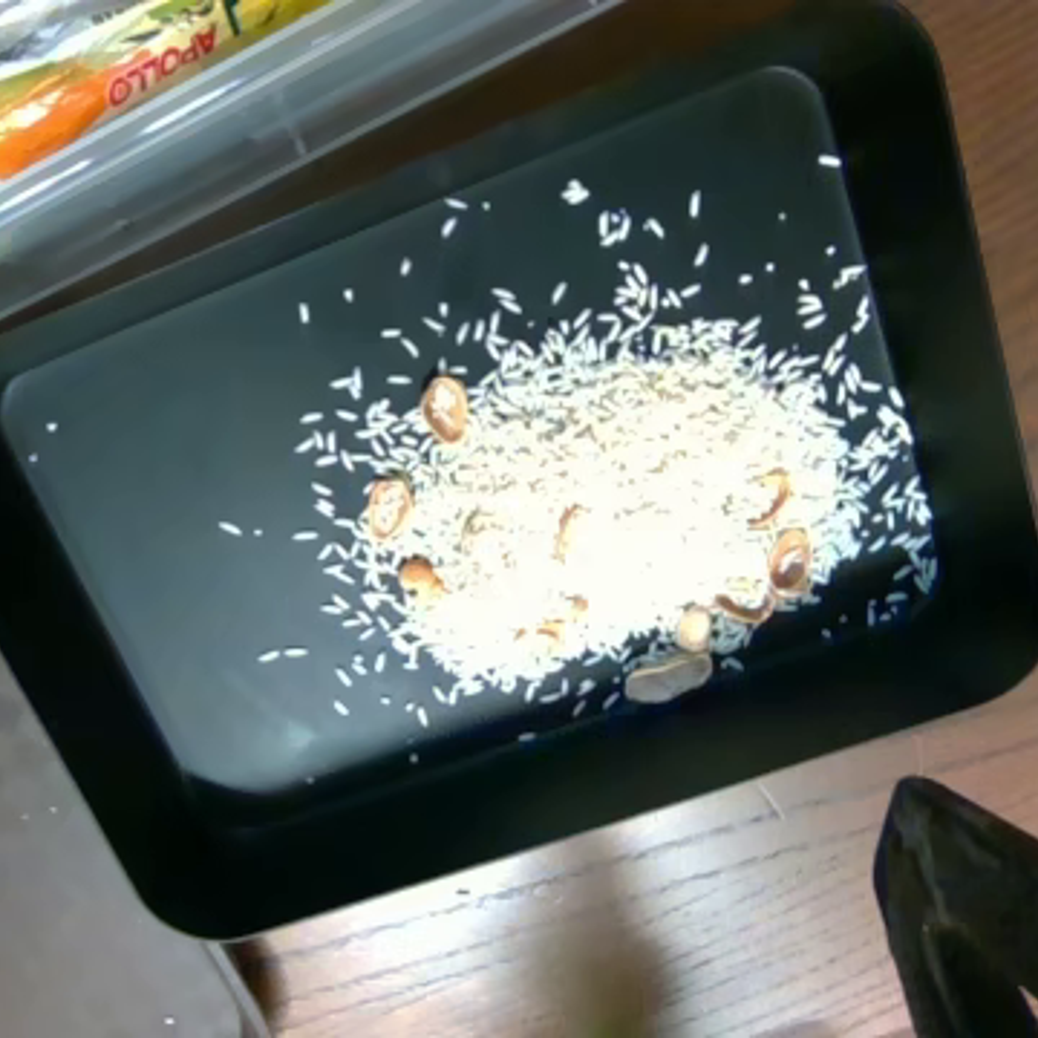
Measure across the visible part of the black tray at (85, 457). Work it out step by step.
Physical span ≈ 27.1 cm
Edge pixels: (32, 700), (989, 315)
Span in pixels = sqrt((989 - 32)^2 + (700 - 315)^2) = 1032 px
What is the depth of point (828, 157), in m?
0.251
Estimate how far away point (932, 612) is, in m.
0.285
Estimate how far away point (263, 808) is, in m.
0.315
